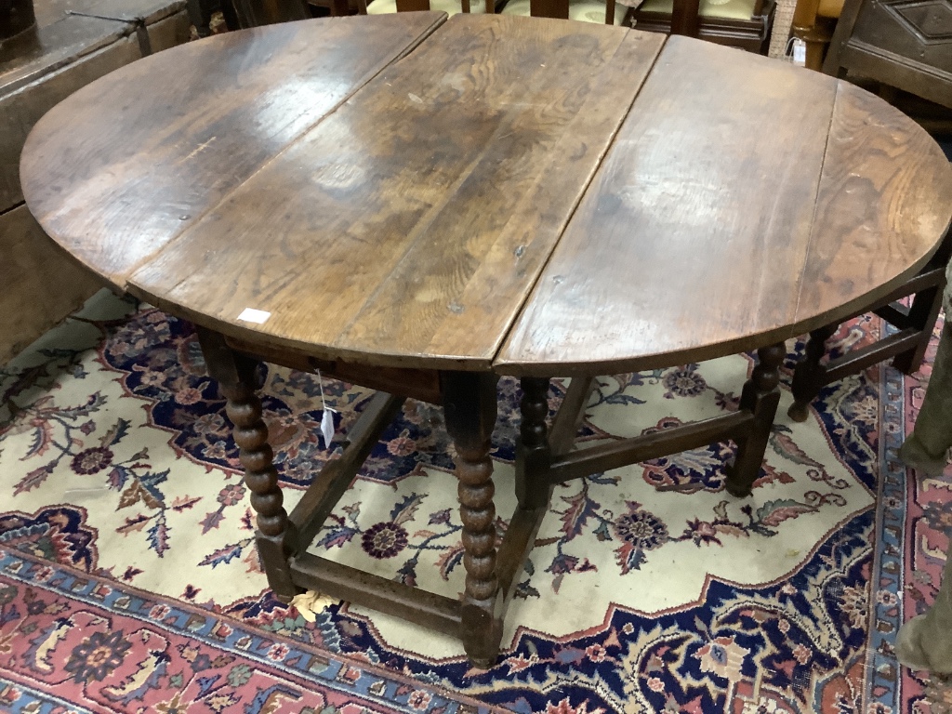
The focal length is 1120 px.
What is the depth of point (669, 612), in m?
2.828
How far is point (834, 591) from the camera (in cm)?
285.8
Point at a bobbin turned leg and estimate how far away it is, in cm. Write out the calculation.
Position in the image: (477, 507)
Edge pixels: (469, 372), (485, 667)
Span in pixels = sqrt((485 - 469)**2 + (667 - 372)**2) = 295 px
Actual span ~ 62.7 cm
Depth = focal length * actual span / span in pixels = 1120 * 62.7 / 295 = 238.0 cm
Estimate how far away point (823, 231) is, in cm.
218.5
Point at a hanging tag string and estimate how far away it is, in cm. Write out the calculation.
Position in the image: (325, 415)
Edge pixels: (319, 369), (329, 447)
Span in pixels = sqrt((329 - 319)**2 + (447 - 369)**2) = 79 px
Actual span ~ 17.6 cm
Depth = focal length * actual span / span in pixels = 1120 * 17.6 / 79 = 249.5 cm
